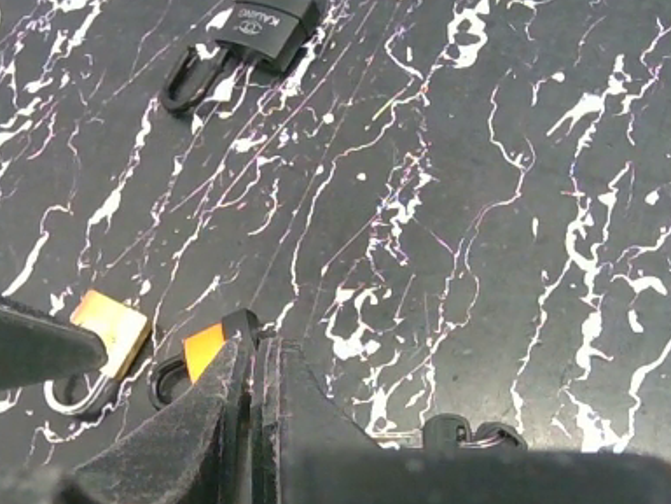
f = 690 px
distance point (205, 436) and point (105, 314)
(A) 213 millimeters
(B) 88 millimeters
(C) 331 millimeters
(D) 137 millimeters
(C)
what is distance of point (338, 354) to the camera
(A) 789 millimeters
(B) 369 millimeters
(B)
Which of the two, point (205, 436) or point (322, 170), is further from the camera?
(A) point (205, 436)
(B) point (322, 170)
(B)
From this vantage point, how far off is point (105, 314)?
(A) 195 millimeters
(B) 395 millimeters
(B)
how far point (322, 170) from point (338, 354)
(A) 53 millimeters
(B) 115 millimeters
(B)
I want to know how far point (373, 74) is from the camera.
(A) 437 millimeters
(B) 274 millimeters
(A)
Along the viewing direction, how far away is point (168, 189)?
(A) 949 millimeters
(B) 439 millimeters
(B)
